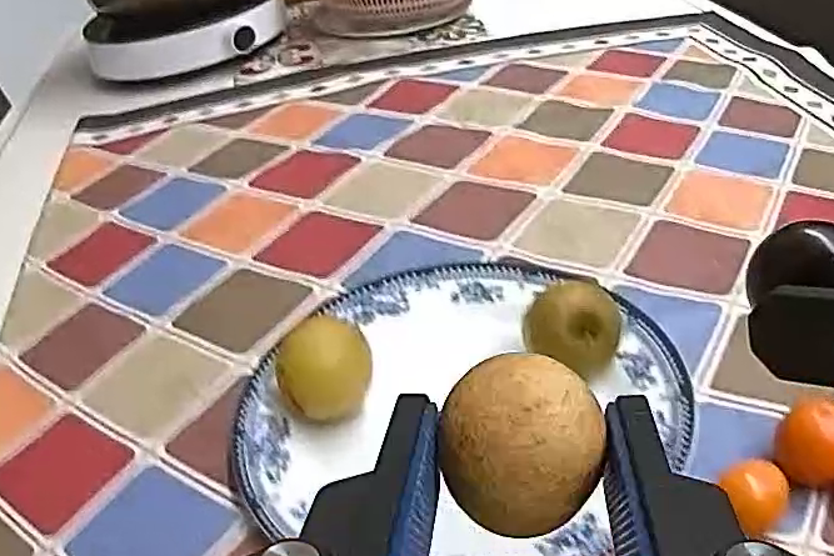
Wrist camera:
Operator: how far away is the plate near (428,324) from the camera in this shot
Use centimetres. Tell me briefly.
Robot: Estimated at 41.3 cm.
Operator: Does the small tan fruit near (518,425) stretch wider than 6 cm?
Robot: nope
